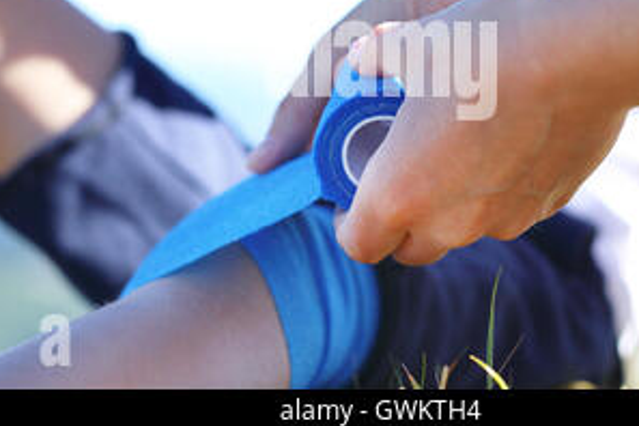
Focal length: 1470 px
Question: How far from the spot at pixel (605, 285) is the blue adhesive tape at (287, 181)?
[1] 49.9 centimetres
[2] 23.3 centimetres
Answer: 2

Question: How far from the spot at pixel (618, 300) is the navy blue shorts at (201, 158)?
[1] 26.3 centimetres
[2] 38.9 centimetres
Answer: 1

Question: How far from the spot at pixel (396, 302) is the spot at pixel (37, 229)?
[1] 22.2 centimetres
[2] 41.9 centimetres
[3] 11.8 centimetres
Answer: 1

Question: the depth at the navy blue shorts?
[1] 88.8 centimetres
[2] 55.7 centimetres
Answer: 1

Question: Is the blue adhesive tape at less than 100 centimetres from the camera?
[1] No
[2] Yes
Answer: 2

